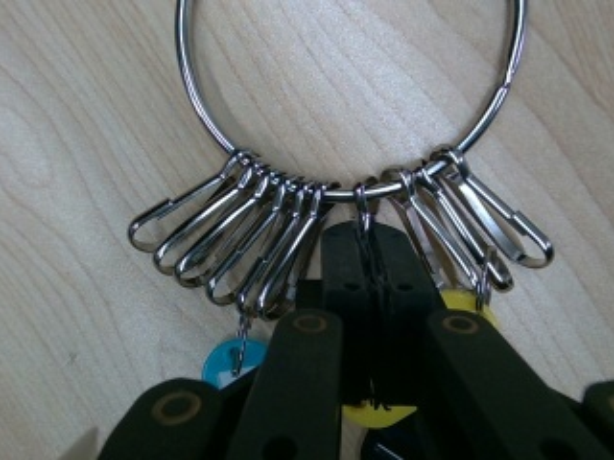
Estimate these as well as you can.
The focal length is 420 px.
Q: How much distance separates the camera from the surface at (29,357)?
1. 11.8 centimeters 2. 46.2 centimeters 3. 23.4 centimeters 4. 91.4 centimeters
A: 1.
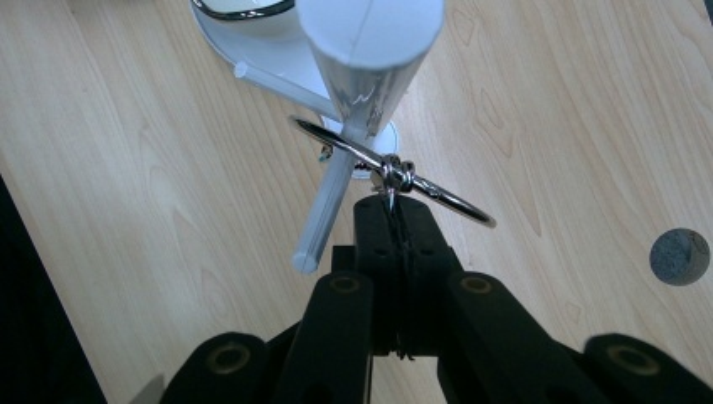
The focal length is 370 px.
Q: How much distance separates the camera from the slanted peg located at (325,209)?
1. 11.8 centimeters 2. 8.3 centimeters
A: 2.
